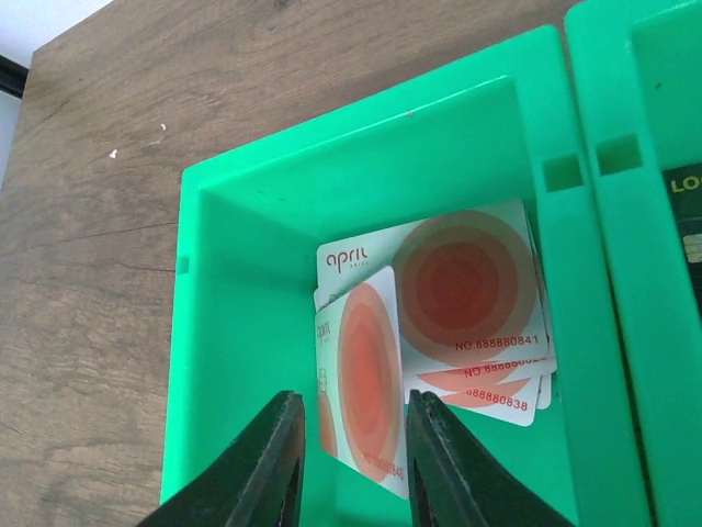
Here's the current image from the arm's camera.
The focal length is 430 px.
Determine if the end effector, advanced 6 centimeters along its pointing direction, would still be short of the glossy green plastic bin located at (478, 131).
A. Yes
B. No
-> B
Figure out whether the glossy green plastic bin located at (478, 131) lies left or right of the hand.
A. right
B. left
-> A
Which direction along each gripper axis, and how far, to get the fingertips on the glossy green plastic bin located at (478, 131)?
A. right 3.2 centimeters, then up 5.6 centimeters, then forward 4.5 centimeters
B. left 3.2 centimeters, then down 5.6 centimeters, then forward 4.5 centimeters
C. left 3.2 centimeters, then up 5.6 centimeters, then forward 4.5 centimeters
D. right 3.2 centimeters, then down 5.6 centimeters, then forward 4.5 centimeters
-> A
